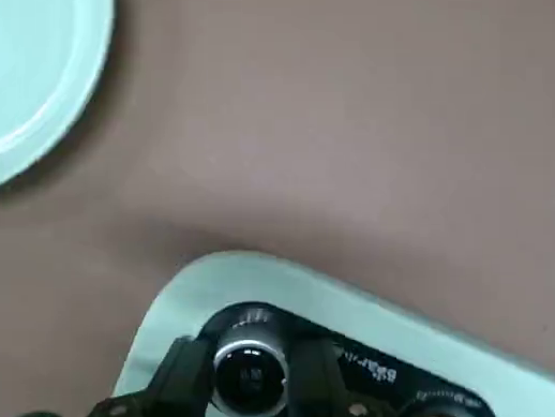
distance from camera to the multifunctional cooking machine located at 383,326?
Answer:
17 cm.
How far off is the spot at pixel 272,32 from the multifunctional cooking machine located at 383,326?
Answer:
16 cm.
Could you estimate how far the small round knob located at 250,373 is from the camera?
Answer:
15 cm.
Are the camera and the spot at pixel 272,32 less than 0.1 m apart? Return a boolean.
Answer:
False
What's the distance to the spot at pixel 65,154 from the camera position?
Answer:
23 cm.
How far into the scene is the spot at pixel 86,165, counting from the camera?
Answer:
23 cm.
